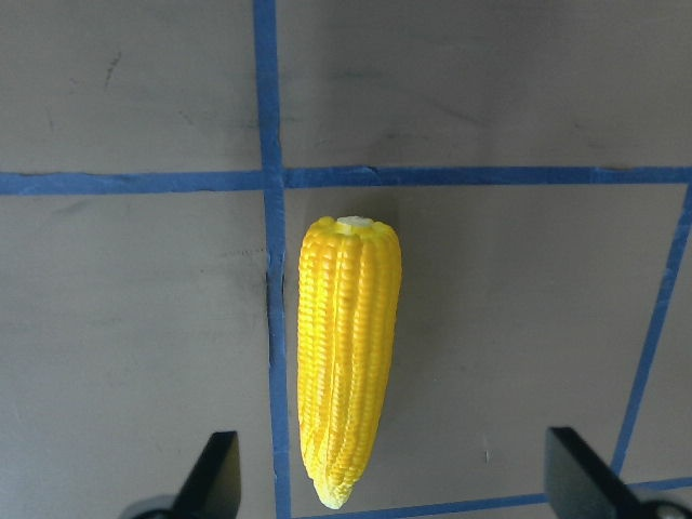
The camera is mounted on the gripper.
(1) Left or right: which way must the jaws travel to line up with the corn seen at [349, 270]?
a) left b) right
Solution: a
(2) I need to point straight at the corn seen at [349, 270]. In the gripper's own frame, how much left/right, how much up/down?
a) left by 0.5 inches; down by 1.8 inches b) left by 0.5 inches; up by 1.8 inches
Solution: b
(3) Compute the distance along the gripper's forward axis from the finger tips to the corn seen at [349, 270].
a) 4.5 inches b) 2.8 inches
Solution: b
